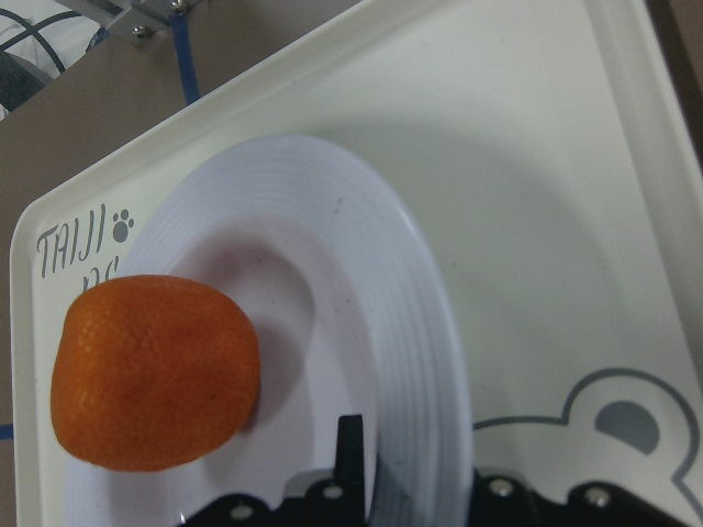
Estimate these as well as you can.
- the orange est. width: 74 millimetres
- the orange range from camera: 177 millimetres
